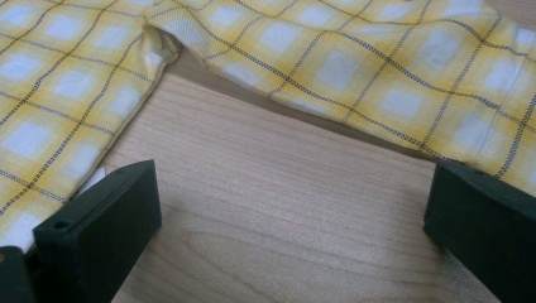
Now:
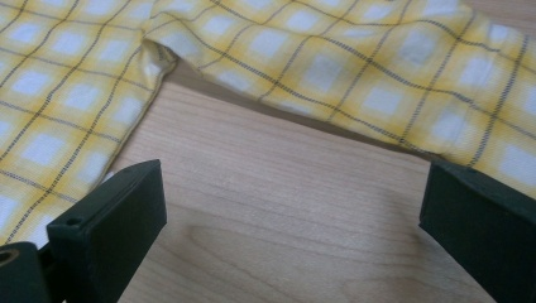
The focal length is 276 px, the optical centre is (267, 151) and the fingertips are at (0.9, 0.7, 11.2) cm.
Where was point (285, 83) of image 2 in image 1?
[296, 80]
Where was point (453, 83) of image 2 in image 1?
[478, 87]
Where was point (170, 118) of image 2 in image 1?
[169, 111]
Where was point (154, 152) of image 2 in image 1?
[151, 147]
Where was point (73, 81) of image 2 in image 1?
[66, 67]
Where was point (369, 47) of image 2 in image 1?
[389, 45]
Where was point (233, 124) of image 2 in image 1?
[238, 121]
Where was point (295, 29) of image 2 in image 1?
[308, 24]
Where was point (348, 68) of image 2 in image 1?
[365, 67]
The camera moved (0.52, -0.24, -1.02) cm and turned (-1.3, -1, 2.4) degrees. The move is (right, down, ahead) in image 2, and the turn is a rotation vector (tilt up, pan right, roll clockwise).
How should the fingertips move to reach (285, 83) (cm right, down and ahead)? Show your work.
In image 1: (296, 80)
Lens distortion: small, but the point shifts too little to triangulate reliably
Depth ≈ 12.4 cm
Right of the camera = (x - centre x) × depth / focal length = (285 - 267) × 12.4 / 276 = 0.8 cm
Down from the camera = (y - centre y) × depth / focal length = (83 - 151) × 12.4 / 276 = -3.1 cm
From the fingertips = (right, down, depth) - fingertips = (0.8, -3.1, 12.4) - (0.9, 0.7, 11.2) = (-0.1, -3.8, 1.2) cm
Would closing now pinch that exact spot? no
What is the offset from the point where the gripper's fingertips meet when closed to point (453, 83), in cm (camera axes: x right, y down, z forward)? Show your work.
In image 1: (478, 87)
Lens distortion: small
With the camera's turn undone = (478, 87) rotated by (1.3, 1, -2.4) degrees = (484, 70)
Shift in x = 484 - 453 = 31 px
Pixels from centre = 484 - 267 = 217 px
Depth = (focal length × move right - pixels from centre × move ahead) / shift = (276 × 0.52 - 217 × (-1.02)) / 31 = (143.52 - (-221.34)) / 31 = 364.86 / 31 = 11.8 cm
Right of the camera = (x - centre x) × depth / focal length = (453 - 267) × 11.8 / 276 = 8.0 cm
Down from the camera = (y - centre y) × depth / focal length = (83 - 151) × 11.8 / 276 = -2.9 cm
From the fingertips = (right, down, depth) - fingertips = (8.0, -2.9, 11.8) - (0.9, 0.7, 11.2) = (7.1, -3.6, 0.6) cm
Would closing now pinch that exact spot? no
